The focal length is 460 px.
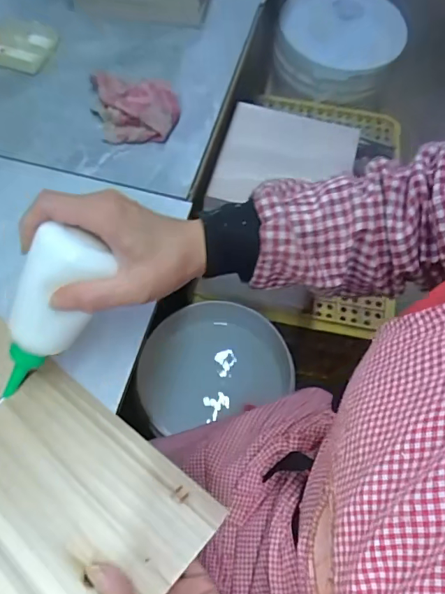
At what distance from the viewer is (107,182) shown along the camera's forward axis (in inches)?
20.34

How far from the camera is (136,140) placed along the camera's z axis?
1.746 ft

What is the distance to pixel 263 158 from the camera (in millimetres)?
672

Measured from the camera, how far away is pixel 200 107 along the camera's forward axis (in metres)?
0.57

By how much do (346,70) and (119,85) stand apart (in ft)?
2.62

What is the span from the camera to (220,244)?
14.30 inches

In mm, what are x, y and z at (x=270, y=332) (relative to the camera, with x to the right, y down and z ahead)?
(83, 63, 801)

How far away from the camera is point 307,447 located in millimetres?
448

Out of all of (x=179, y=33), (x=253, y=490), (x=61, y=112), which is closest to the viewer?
(x=253, y=490)

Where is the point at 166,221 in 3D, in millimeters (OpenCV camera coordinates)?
(-43, -58, 356)

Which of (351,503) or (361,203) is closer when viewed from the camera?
(351,503)

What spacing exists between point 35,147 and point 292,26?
0.79 m

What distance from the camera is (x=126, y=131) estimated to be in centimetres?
52.8

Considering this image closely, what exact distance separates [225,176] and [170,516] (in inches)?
17.93

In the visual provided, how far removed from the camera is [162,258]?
335 millimetres

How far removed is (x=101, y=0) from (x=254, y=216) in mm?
455

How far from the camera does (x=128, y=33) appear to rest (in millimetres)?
628

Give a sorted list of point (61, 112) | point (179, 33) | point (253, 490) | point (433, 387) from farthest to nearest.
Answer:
point (179, 33) > point (61, 112) > point (253, 490) > point (433, 387)

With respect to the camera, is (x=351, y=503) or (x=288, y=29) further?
(x=288, y=29)

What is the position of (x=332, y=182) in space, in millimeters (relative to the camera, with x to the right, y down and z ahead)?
(88, -92, 381)

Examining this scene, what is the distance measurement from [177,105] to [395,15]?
905 mm

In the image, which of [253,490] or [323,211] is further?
[253,490]

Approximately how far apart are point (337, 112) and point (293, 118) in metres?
0.49
